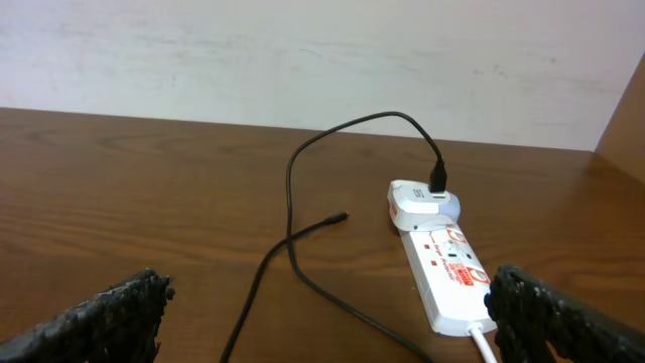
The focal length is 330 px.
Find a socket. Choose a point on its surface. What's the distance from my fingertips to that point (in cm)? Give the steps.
Where the fingertips would meet: pixel (318, 300), depth ≈ 9.5 cm
Socket: pixel (450, 274), depth ≈ 29.4 cm
Ahead = object depth − fingertip depth = 29.4 − 9.5 = 19.9 cm
Right of the fingertips ≈ 11.9 cm
Down from the fingertips ≈ 5.1 cm
Total distance = √(ahead² + right² + down²) = √(19.9² + 11.9² + 5.1²) = 23.7 cm
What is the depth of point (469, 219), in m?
0.415
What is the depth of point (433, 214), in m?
0.345
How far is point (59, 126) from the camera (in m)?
0.570
